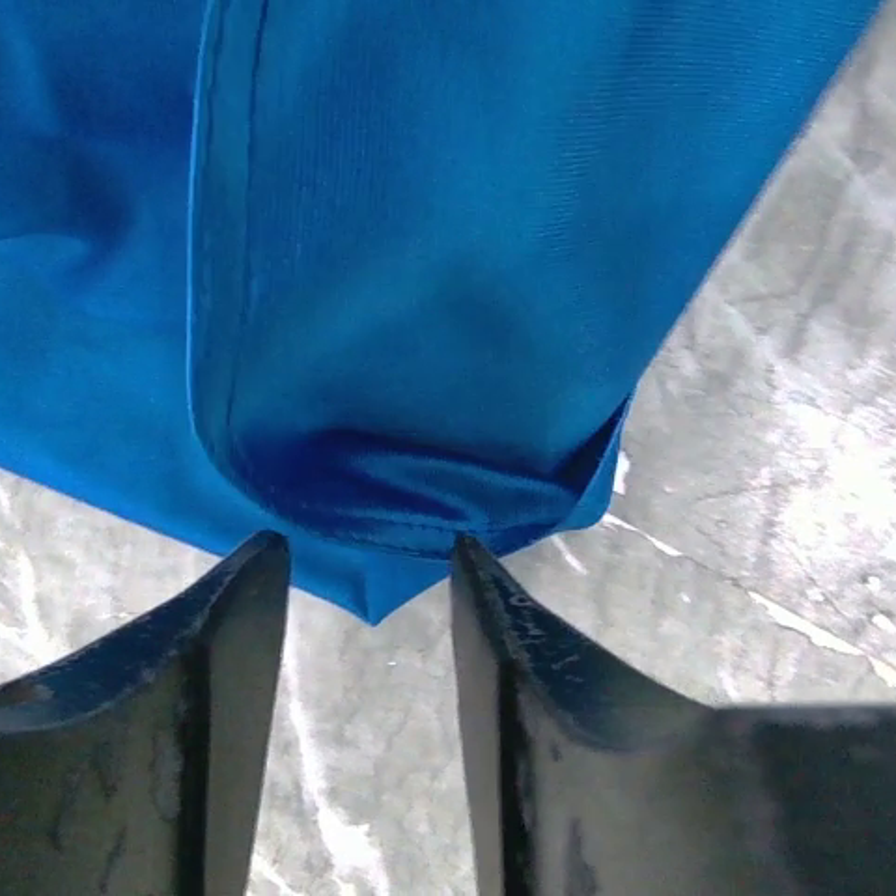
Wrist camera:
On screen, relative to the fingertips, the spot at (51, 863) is lower.
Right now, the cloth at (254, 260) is 55mm from the gripper tips.
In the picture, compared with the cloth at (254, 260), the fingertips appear lower.
